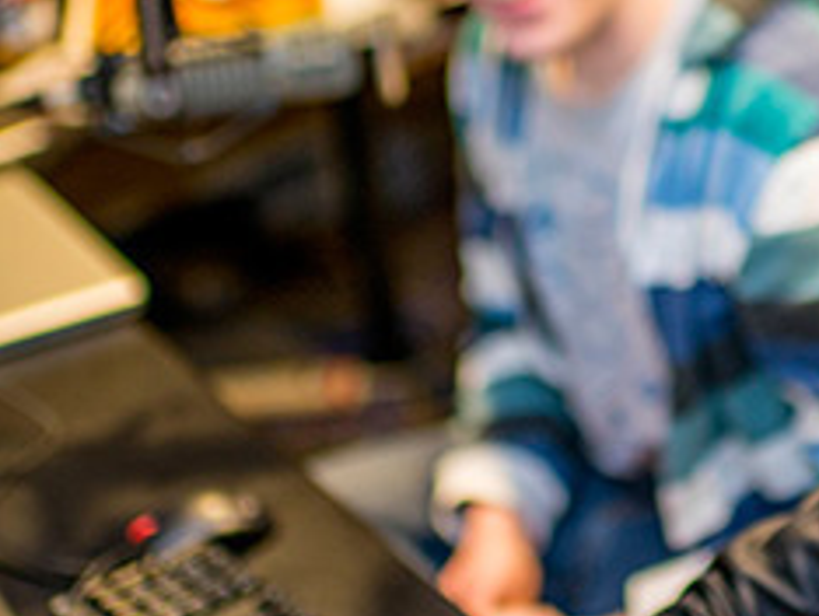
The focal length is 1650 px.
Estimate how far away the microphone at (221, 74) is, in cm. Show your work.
Opposite edges: (78, 96), (363, 61)
True size across the view ≈ 27.8 cm
Size in the image = sqrt((363 - 78)^2 + (96 - 61)^2) = 287 px
Depth = focal length * true size / size in the image = 1650 * 27.8 / 287 = 159.8 cm
